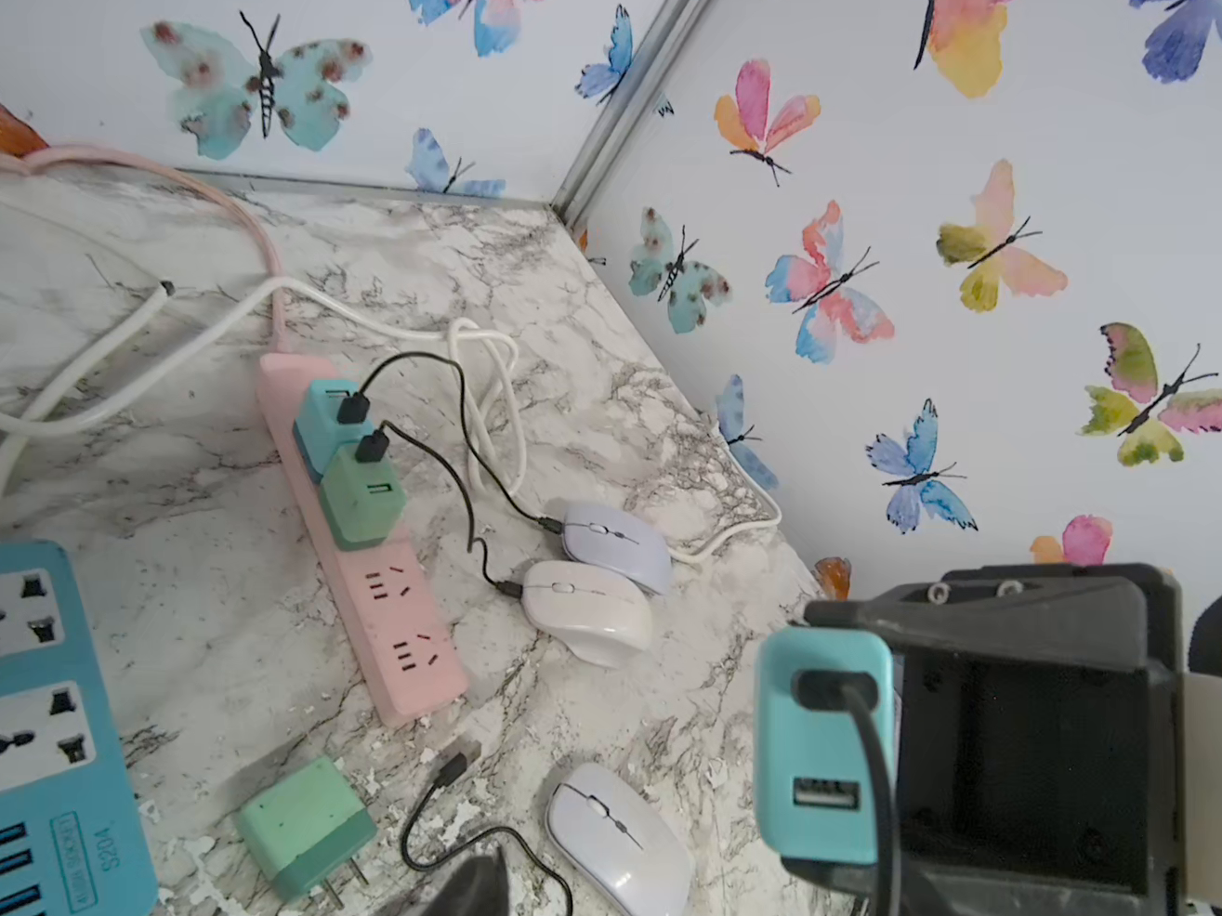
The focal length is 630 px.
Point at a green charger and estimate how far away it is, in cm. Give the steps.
Pixel: (302, 825)
Edge pixels: (278, 783), (334, 870)
Size in pixels = √((334 - 278)² + (870 - 783)²) = 103 px
Physical size ≈ 4.5 cm
Distance = focal length · physical size / size in pixels = 630 · 4.5 / 103 = 27.5 cm
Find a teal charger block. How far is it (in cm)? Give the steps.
Pixel: (816, 798)
Edge pixels: (756, 743), (895, 747)
Size in pixels = √((895 - 756)² + (747 - 743)²) = 139 px
Physical size ≈ 2.5 cm
Distance = focal length · physical size / size in pixels = 630 · 2.5 / 139 = 11.3 cm
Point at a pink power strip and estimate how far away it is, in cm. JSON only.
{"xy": [388, 608], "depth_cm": 35.6}
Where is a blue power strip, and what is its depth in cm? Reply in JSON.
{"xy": [48, 852], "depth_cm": 22.8}
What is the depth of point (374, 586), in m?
0.359
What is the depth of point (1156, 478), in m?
0.591
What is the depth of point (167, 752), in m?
0.286
